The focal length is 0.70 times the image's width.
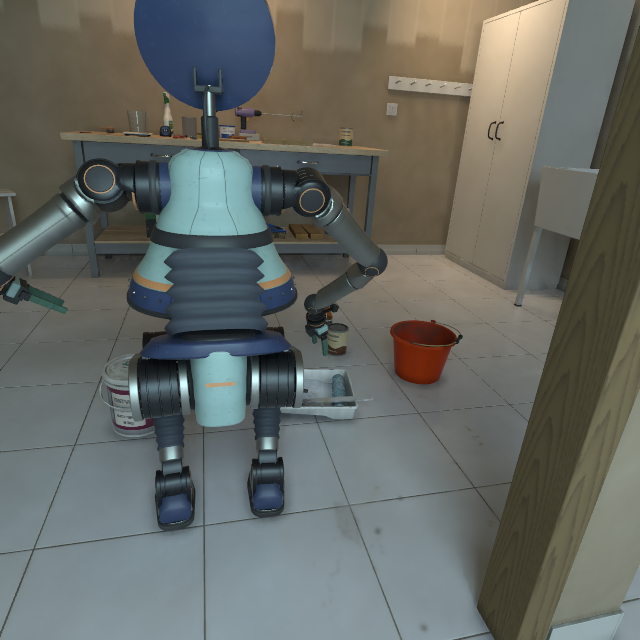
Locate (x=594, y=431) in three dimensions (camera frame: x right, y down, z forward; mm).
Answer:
(424, 172, 702)

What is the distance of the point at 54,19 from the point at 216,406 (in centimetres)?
319.9

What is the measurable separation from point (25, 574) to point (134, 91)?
9.991 feet

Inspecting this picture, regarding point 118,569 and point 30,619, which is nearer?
point 30,619

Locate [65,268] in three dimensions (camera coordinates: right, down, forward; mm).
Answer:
(-1750, -354, 3125)

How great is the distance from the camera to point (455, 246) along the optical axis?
3.859 meters

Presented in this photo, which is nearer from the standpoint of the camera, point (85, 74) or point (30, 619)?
point (30, 619)

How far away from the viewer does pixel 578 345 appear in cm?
71.3

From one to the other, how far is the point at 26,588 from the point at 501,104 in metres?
3.604

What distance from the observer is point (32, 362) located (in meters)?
1.921

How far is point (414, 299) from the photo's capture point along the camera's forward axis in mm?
2956

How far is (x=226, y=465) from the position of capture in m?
1.410

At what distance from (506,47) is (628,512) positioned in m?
3.284

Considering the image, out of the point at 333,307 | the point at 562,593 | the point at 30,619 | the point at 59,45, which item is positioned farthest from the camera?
the point at 59,45

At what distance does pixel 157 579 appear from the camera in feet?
3.431

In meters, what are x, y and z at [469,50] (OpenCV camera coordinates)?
(1.158, -2.088, 3.521)

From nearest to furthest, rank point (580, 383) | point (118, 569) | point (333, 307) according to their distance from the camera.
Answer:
point (580, 383) → point (118, 569) → point (333, 307)

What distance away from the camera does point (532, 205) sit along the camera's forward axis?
3041mm

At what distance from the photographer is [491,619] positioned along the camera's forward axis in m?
0.970

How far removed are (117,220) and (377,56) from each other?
7.529 feet

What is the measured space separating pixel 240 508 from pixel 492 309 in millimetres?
2157

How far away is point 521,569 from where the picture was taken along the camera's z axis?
0.868 metres

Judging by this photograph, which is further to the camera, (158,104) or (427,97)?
(427,97)
